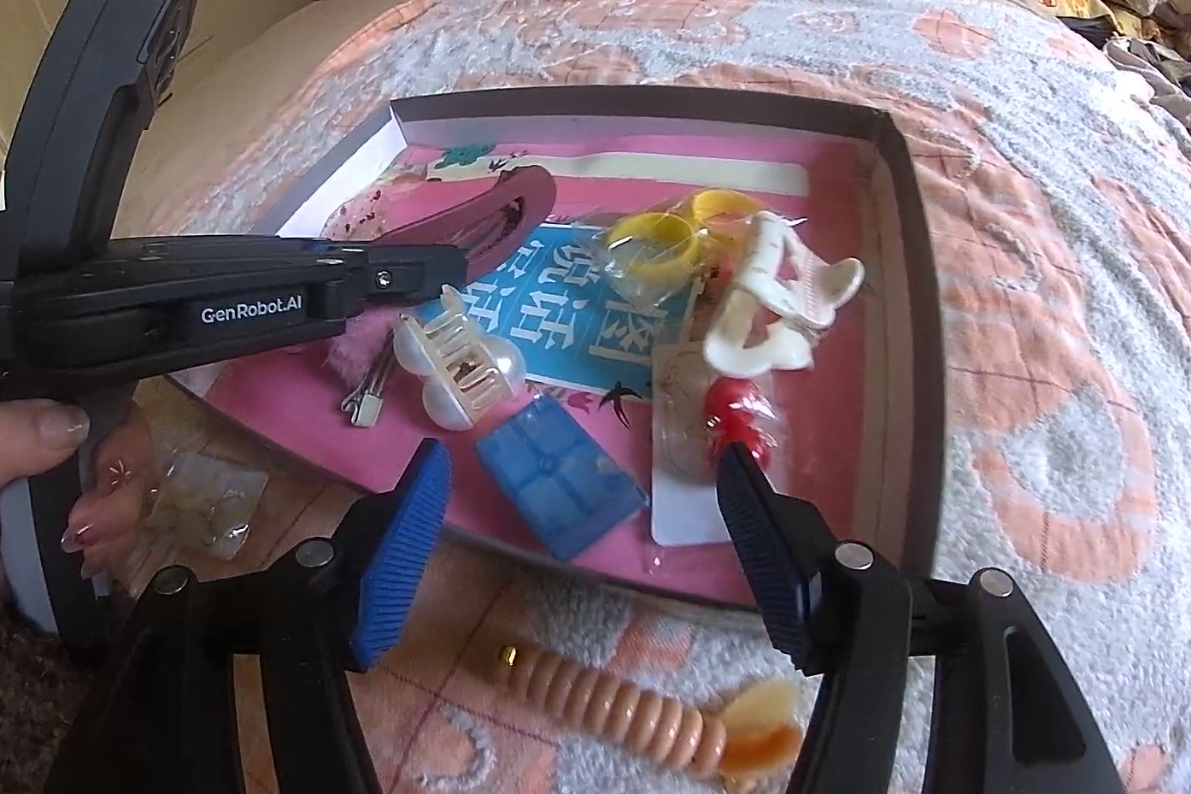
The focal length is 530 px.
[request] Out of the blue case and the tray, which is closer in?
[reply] the blue case
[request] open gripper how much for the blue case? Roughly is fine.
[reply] about 3 cm
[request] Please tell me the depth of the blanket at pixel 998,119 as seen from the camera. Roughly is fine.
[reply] about 25 cm
